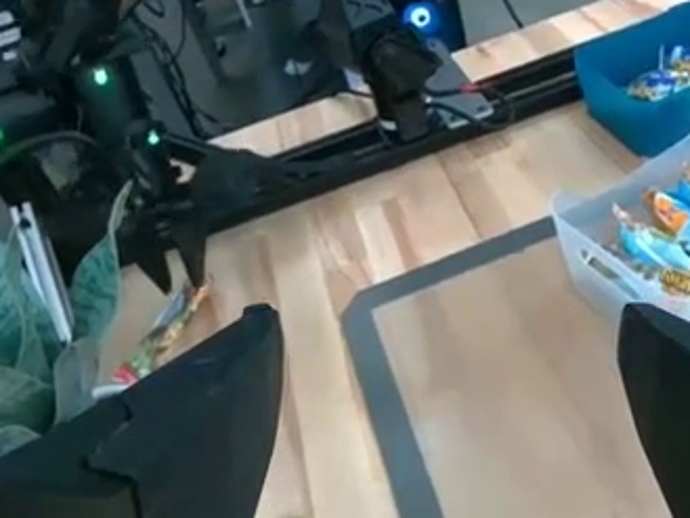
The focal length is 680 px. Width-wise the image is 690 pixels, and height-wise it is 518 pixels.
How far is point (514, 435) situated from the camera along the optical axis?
452 mm

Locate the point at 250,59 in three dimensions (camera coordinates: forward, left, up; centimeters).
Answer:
(245.0, 33.3, 71.5)

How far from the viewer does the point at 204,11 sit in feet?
9.370

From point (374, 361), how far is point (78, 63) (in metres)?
0.309

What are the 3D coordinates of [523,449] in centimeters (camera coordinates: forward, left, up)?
(44.3, -11.7, -12.4)

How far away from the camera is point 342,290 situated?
601 mm

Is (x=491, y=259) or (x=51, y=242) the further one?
(x=51, y=242)

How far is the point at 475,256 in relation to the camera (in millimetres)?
580

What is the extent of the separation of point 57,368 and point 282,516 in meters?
0.181

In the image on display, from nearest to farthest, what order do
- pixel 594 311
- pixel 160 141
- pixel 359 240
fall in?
pixel 594 311, pixel 160 141, pixel 359 240

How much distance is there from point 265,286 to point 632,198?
1.077 feet

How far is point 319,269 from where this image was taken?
2.070 ft

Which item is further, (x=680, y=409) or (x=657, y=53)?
(x=657, y=53)

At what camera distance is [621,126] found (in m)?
0.602

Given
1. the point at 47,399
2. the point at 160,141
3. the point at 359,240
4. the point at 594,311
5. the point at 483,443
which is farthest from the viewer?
the point at 359,240

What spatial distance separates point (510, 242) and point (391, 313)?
12.1cm

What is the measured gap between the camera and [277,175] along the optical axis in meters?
0.690

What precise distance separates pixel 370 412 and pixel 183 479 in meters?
0.442

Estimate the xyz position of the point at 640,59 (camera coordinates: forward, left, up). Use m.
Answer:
(0.649, -0.296, 0.199)

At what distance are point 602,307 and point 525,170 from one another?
0.193 metres

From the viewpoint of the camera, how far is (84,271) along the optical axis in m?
0.428

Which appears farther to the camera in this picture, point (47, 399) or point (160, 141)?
point (160, 141)

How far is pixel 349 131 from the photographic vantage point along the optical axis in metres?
0.749
